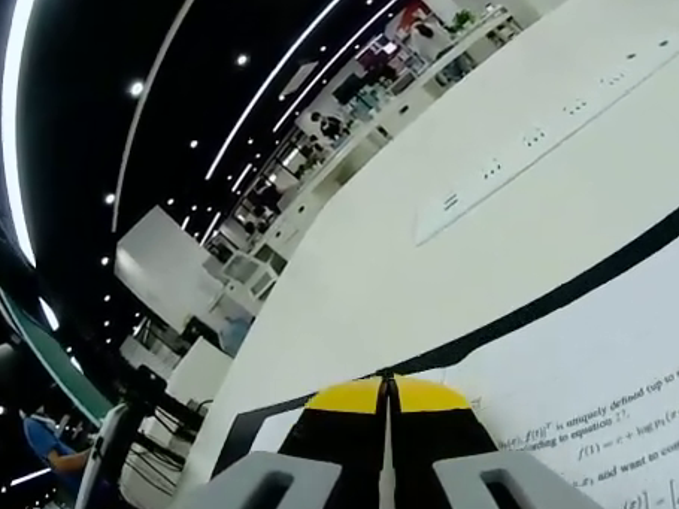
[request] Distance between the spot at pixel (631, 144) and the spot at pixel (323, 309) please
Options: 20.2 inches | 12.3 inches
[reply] 12.3 inches
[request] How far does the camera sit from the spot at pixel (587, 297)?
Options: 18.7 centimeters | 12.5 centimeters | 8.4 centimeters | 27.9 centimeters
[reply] 8.4 centimeters
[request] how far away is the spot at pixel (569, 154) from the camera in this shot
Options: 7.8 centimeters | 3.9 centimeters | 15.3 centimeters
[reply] 15.3 centimeters
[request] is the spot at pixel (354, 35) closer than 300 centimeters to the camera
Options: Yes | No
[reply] No
